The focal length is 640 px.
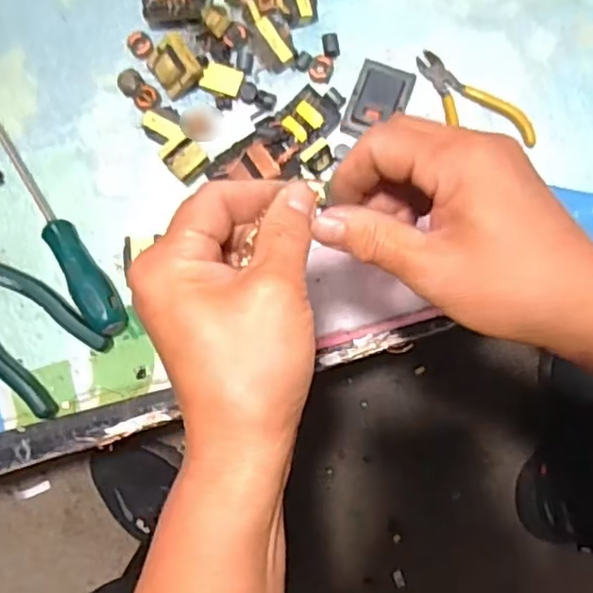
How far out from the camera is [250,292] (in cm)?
23.9

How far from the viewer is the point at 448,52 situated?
19.22 inches

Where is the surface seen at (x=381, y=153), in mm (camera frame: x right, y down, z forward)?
(36, -60, 267)

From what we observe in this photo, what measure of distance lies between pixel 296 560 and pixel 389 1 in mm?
586

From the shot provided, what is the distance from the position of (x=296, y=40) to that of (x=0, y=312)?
31.4 centimetres

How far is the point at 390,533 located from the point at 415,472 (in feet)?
0.25

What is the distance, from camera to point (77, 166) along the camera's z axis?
1.652ft

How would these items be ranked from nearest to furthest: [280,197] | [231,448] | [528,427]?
[231,448] → [280,197] → [528,427]

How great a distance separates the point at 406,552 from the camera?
749 millimetres

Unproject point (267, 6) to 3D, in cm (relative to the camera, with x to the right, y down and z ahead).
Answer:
(-2.2, -22.3, 49.0)

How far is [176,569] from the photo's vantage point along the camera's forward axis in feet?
0.80

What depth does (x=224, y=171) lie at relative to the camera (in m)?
0.48

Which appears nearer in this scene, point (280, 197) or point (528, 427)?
point (280, 197)

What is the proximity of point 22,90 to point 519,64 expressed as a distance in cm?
39.0

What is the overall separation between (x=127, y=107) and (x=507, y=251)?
0.36 metres

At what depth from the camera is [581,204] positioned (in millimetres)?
472

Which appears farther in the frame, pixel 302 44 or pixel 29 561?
pixel 29 561

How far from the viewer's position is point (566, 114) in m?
0.48

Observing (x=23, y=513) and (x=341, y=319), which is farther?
(x=23, y=513)

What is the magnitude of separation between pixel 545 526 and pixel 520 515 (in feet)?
0.13

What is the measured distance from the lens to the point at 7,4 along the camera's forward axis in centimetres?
51.4

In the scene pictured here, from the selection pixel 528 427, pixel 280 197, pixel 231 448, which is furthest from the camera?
pixel 528 427

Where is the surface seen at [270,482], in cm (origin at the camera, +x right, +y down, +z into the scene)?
(-1.0, 7.0, 24.1)
